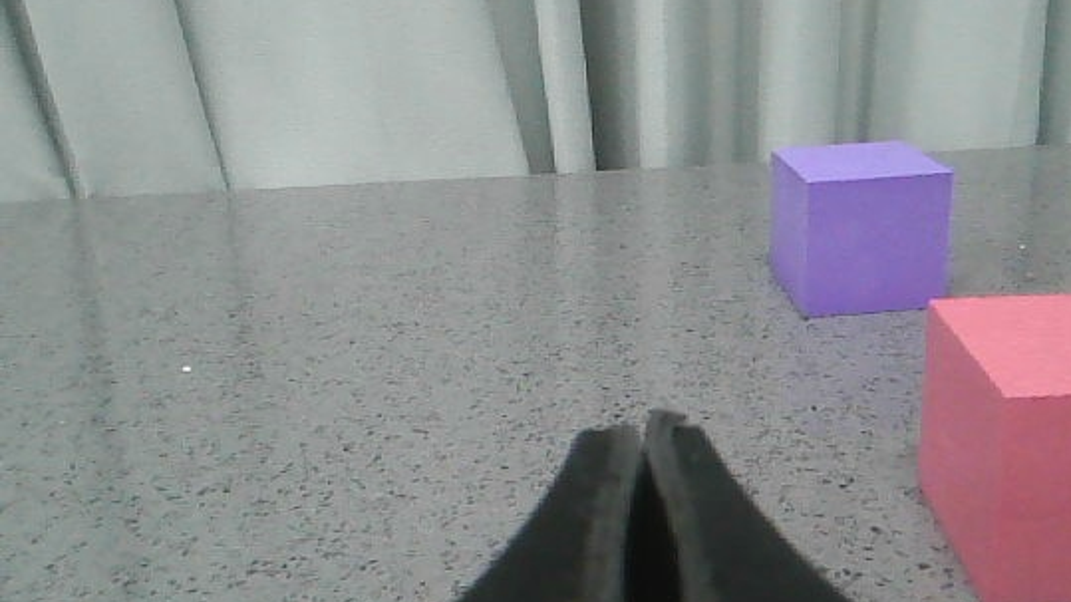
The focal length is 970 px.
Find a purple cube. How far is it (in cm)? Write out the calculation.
Pixel: (859, 239)
Opposite edges: (771, 228), (948, 228)
Span in the image = 948 − 771 = 177 px
True span ≈ 7.9 cm
Depth = focal length × true span ÷ span in the image = 970 × 7.9 ÷ 177 = 43.3 cm
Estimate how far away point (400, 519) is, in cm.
28.5
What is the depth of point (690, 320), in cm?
41.4
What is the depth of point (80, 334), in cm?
42.8
